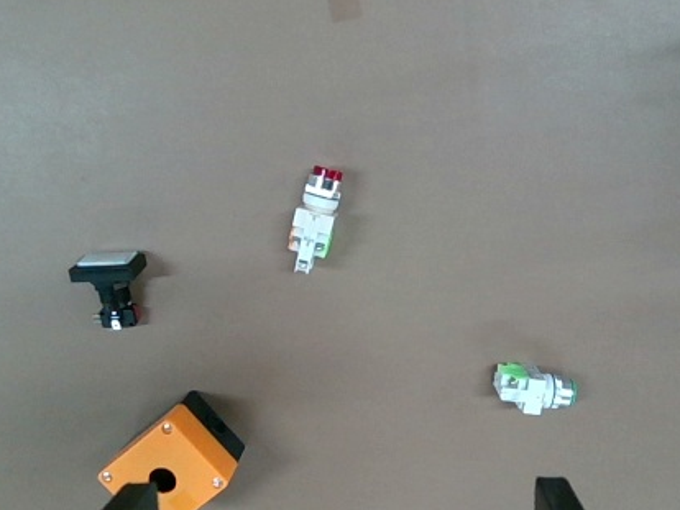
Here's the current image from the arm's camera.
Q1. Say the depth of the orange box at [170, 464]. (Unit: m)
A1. 0.499 m

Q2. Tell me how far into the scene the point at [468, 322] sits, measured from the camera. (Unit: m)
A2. 0.531 m

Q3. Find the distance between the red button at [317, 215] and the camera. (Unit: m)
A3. 0.498 m

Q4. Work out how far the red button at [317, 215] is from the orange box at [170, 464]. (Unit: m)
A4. 0.223 m

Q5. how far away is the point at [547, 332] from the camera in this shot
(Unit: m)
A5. 0.527 m

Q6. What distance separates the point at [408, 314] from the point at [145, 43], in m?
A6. 0.302 m

